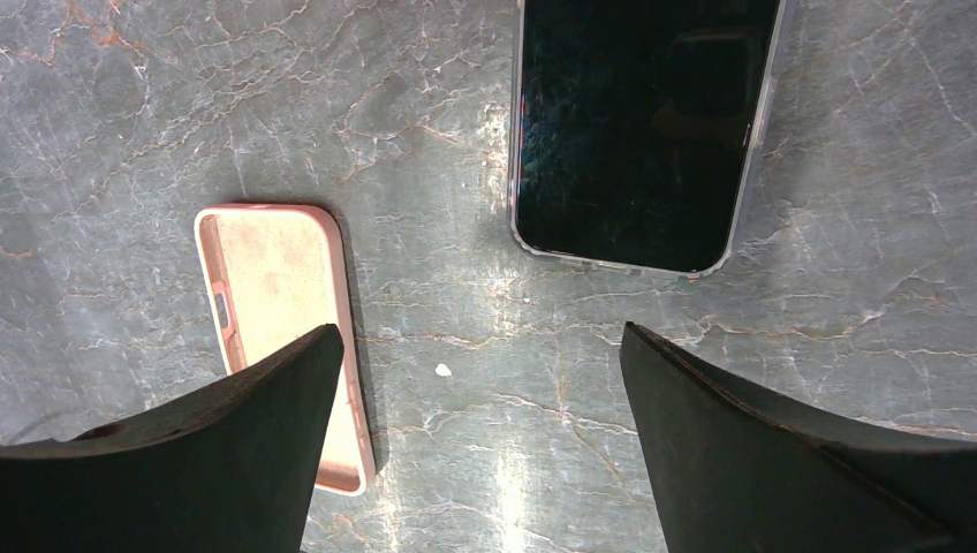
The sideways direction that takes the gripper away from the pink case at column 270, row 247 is right.
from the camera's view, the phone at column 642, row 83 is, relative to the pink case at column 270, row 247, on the right.
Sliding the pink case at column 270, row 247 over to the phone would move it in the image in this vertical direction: up.
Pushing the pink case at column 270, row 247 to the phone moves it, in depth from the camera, closer
